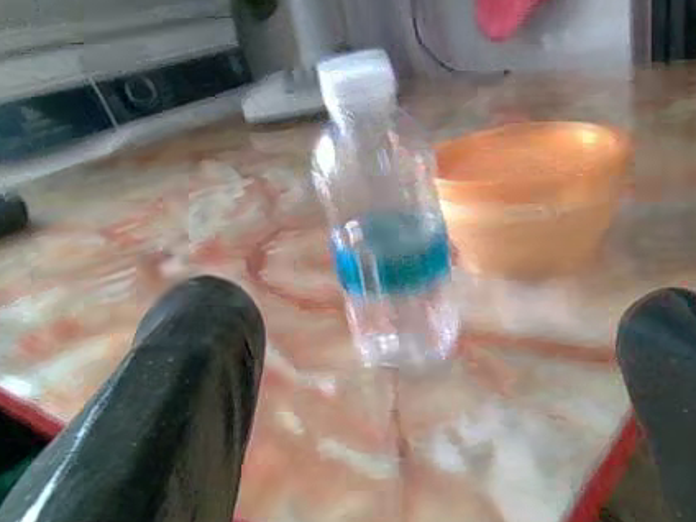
which farther point 314,327 vs point 289,94 = point 289,94
shallower of point 576,381 and point 601,215 = point 576,381
depth at point 575,442 = 216 mm
camera depth of point 148,217 = 567 mm
point 183,342 observed depth = 81 mm
